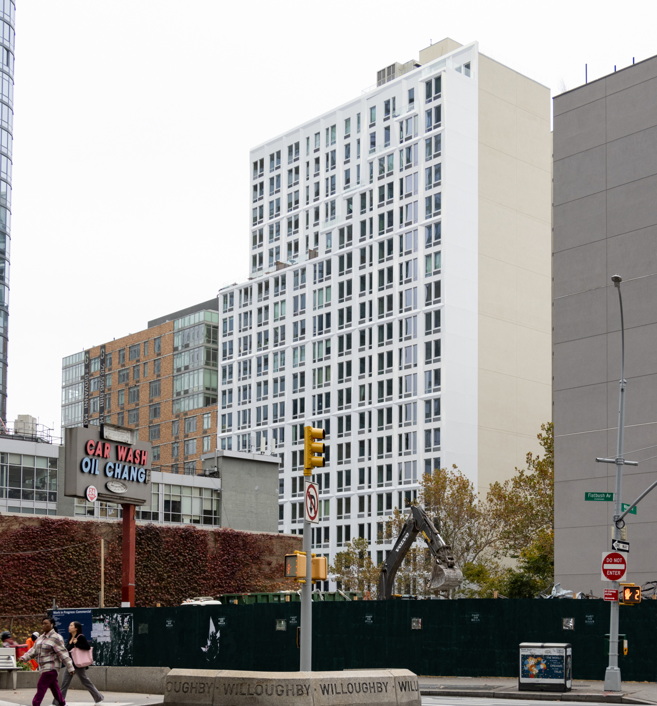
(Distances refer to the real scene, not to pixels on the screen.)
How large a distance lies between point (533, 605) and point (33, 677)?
14.8m

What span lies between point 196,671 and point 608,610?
50.7ft

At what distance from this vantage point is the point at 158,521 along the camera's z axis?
61.5 metres

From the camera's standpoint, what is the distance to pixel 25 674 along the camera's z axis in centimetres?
3054

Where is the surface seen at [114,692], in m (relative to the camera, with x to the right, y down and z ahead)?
(-5.53, 8.76, 28.36)

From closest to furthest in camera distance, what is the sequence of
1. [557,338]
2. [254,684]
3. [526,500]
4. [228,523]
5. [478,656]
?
[254,684], [478,656], [557,338], [228,523], [526,500]

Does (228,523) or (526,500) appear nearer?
(228,523)

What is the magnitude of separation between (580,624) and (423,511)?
9149mm

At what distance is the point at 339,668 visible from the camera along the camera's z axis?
35.5m

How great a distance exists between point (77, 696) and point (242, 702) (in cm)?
782

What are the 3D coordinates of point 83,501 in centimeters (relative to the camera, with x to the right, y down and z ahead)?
(-1349, 819, 6032)

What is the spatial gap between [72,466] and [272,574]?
91.6ft

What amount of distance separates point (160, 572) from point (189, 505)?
8.21m

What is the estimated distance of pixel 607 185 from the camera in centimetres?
5298

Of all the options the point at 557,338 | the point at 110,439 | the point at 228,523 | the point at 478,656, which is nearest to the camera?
the point at 478,656

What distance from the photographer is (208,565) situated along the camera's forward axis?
195 feet

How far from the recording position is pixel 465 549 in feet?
261

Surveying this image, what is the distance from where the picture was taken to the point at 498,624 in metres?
33.6

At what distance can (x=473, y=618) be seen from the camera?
1338 inches

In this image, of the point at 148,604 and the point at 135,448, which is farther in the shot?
the point at 148,604

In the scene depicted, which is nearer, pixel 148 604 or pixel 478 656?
pixel 478 656

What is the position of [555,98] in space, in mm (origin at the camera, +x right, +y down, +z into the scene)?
(11696, -13107, 56269)

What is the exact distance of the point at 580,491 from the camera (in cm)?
5430
